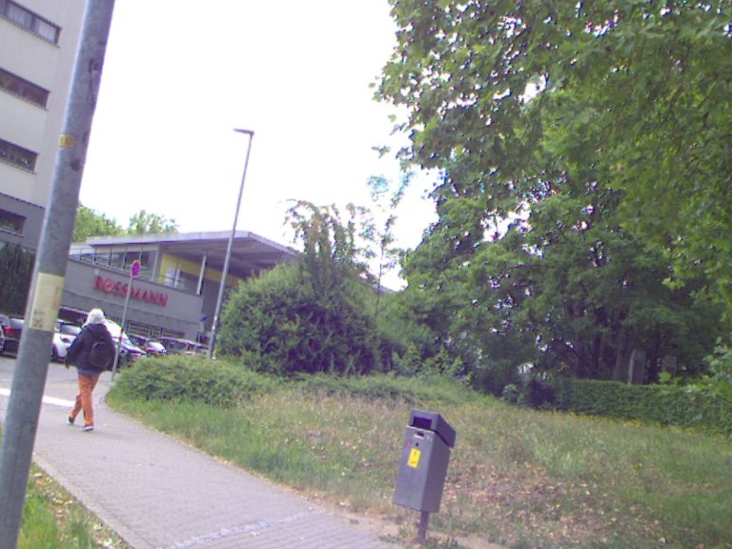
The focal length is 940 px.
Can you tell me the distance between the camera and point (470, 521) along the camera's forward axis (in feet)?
31.4

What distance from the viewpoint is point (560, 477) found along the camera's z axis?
12.5m

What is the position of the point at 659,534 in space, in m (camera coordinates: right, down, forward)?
(3.08, 2.64, 9.81)

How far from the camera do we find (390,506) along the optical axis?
32.6 feet

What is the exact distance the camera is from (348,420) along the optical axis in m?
15.8

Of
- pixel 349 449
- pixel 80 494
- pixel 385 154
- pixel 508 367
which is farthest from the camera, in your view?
pixel 508 367

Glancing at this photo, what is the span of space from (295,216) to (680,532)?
1576 centimetres

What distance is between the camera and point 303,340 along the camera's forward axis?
2184cm

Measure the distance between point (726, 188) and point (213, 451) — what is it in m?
7.73

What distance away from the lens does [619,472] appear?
13.4 metres

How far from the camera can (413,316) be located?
30.8 m

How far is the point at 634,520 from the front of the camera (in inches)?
399

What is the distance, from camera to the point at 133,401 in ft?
58.2

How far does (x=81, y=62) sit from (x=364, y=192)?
2411cm

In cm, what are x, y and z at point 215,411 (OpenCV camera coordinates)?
(-275, 243, 1708)

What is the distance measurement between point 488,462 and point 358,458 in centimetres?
178

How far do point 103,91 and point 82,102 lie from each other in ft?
0.36

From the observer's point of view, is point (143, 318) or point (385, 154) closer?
point (385, 154)

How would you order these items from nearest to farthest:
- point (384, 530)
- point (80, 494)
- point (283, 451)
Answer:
point (80, 494) → point (384, 530) → point (283, 451)

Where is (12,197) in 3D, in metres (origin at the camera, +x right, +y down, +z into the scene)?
(-15.15, -3.14, 40.27)

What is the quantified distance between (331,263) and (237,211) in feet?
8.40

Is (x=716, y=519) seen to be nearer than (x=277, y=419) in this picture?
Yes
